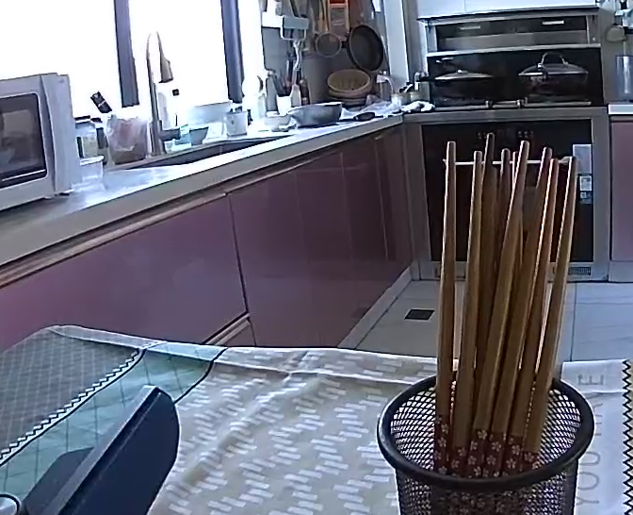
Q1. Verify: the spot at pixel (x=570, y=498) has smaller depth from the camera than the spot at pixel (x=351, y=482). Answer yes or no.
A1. Yes

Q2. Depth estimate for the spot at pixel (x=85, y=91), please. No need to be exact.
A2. ~1.8 m

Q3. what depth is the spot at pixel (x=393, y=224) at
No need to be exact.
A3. ~2.6 m

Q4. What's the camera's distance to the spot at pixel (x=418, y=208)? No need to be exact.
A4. ~2.6 m

